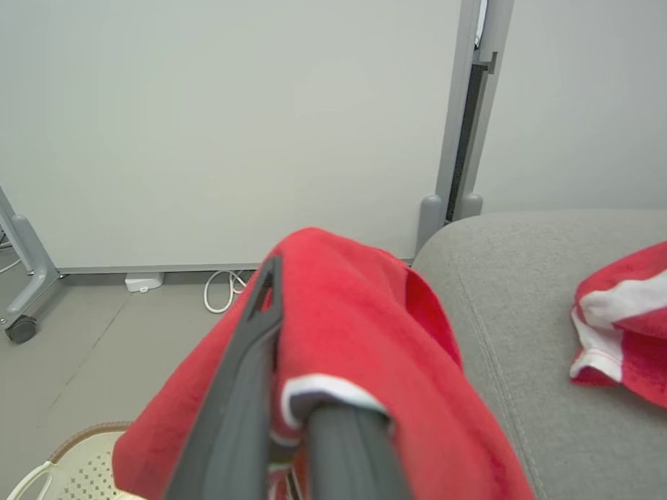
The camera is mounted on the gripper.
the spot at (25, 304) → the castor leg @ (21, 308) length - 1.3 cm
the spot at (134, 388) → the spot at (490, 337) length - 64.5 cm
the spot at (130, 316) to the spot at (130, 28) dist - 61.0 cm
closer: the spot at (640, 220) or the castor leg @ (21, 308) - The spot at (640, 220)
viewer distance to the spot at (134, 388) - 64.1 cm
